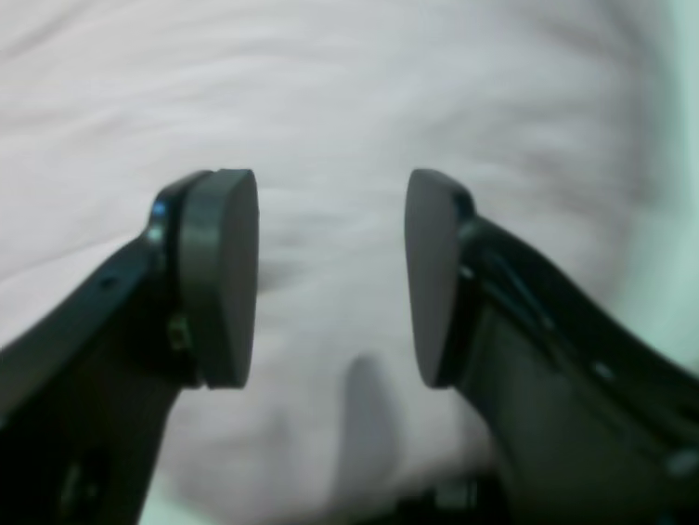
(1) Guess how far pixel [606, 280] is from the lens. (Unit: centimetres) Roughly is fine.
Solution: 21 centimetres
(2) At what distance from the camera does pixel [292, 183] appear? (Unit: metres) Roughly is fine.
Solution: 0.23 metres
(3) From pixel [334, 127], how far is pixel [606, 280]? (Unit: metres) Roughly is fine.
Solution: 0.14 metres
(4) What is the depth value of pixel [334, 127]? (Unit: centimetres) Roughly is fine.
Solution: 24 centimetres
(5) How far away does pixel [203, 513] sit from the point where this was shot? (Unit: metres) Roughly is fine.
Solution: 0.20 metres
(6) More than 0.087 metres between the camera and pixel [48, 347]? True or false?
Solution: false
